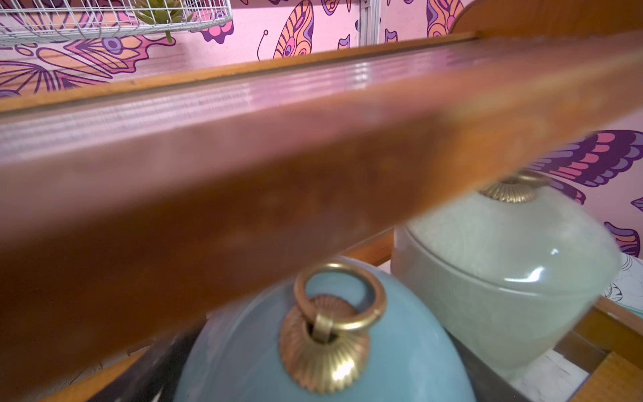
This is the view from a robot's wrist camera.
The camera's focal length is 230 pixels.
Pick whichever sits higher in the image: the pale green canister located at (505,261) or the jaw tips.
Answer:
the pale green canister located at (505,261)
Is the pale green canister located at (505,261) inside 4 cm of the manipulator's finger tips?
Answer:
no
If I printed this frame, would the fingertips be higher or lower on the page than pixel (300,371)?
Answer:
higher
